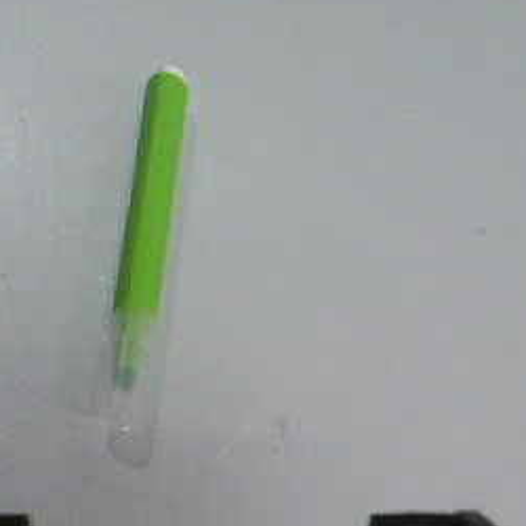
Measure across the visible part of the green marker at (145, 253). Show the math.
Real span ≈ 13.4 cm
Edges: (126, 436), (165, 70)
Span in the image = sqrt((165 - 126)^2 + (436 - 70)^2) = 368 px
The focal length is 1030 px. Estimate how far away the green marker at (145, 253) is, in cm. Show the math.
Depth = focal length * real span / span in the image = 1030 * 13.4 / 368 = 37.5 cm
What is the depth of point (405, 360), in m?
0.35
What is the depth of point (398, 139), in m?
0.39
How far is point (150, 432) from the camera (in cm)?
34.2
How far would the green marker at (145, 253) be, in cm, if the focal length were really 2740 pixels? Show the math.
Depth = focal length * real span / span in the image = 2740 * 13.4 / 368 = 99.8 cm
